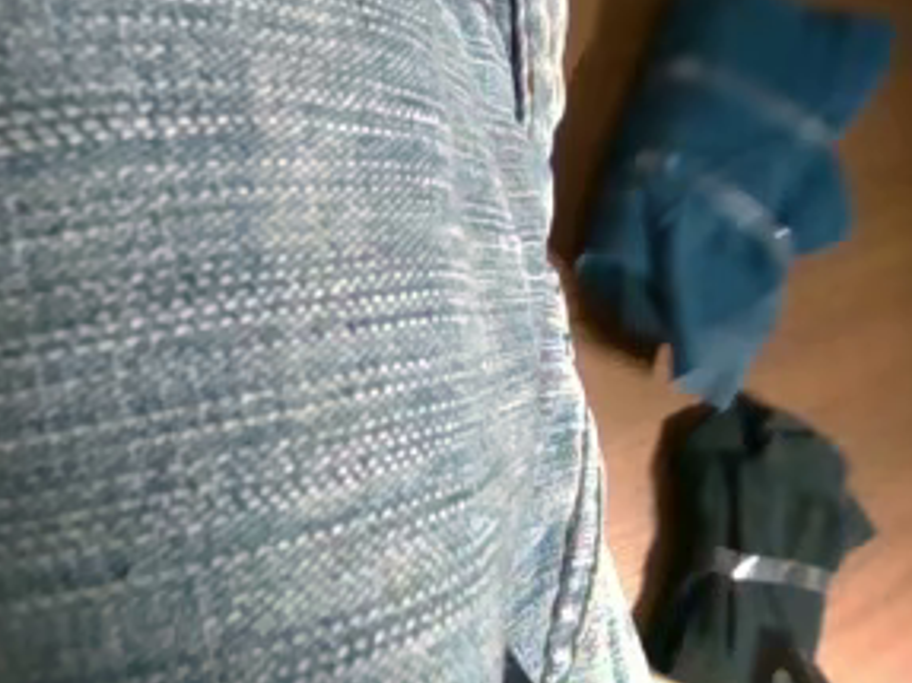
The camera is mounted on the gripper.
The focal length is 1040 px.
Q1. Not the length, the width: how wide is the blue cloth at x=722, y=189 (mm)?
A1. 140mm, roughly.

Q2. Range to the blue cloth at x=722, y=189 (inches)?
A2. Somewhere near 21.0in.

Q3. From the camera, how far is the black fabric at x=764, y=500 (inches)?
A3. Its depth is about 22.3in.

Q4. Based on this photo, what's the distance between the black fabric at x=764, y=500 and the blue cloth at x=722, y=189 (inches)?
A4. My estimate is 6.9in.

